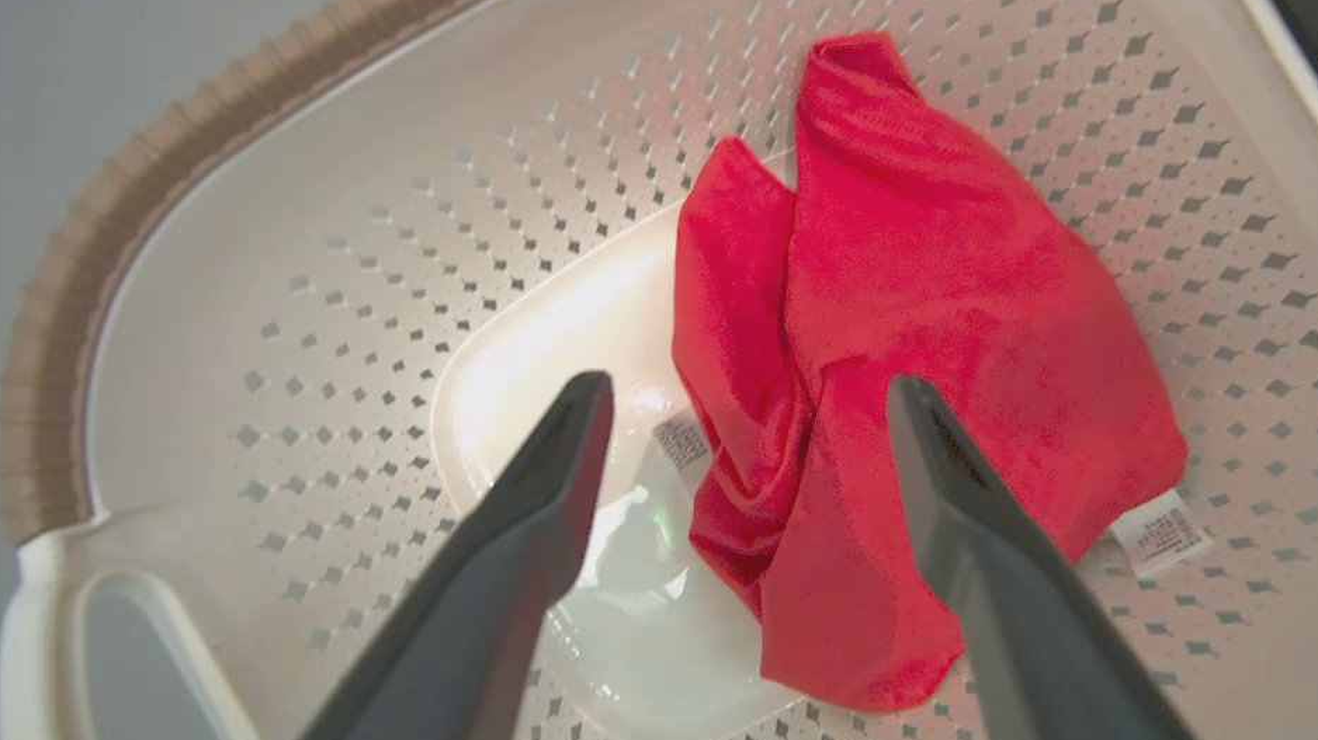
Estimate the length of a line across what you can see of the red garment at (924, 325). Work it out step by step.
Actual size: about 17.1 cm
Opposite edges: (690, 529), (1053, 214)
Size in the image = sqrt((1053 - 690)^2 + (529 - 214)^2) = 481 px
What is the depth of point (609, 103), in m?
0.183
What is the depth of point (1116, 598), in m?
0.230
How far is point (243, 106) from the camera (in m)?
0.119
